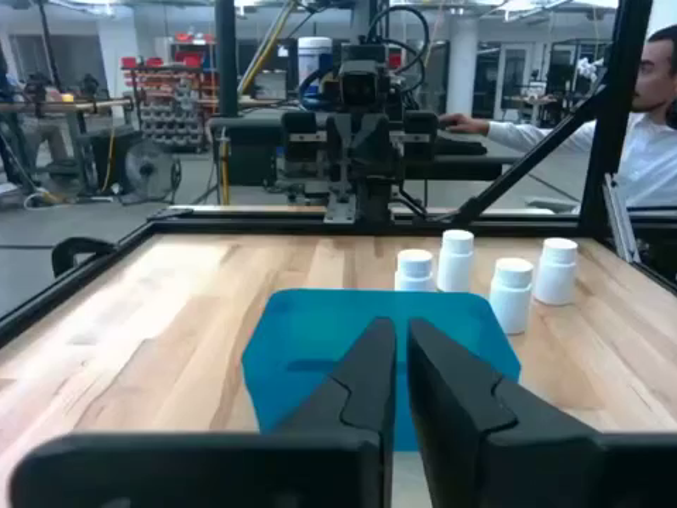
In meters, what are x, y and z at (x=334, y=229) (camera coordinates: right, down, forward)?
(-0.005, -0.043, 0.806)

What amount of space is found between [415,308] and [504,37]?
12.845 feet

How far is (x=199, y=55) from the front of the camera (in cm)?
404.2

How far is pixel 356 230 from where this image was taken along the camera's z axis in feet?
2.631

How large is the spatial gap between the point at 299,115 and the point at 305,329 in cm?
27.8

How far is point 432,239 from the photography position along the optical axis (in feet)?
2.607

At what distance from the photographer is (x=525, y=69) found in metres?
3.717

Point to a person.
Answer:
(657,120)

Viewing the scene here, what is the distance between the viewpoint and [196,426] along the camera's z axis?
0.361m

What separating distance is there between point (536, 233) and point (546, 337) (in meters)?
0.392

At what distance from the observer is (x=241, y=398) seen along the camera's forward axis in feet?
1.289

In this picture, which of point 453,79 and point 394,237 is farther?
point 453,79

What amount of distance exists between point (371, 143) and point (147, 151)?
3.369 meters

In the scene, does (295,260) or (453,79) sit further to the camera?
(453,79)

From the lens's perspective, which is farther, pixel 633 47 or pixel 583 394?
pixel 633 47

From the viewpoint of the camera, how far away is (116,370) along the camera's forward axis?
43.1 centimetres

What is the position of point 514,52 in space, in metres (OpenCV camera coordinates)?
(1.441, -1.648, 3.681)

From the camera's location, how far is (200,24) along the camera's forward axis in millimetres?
4058
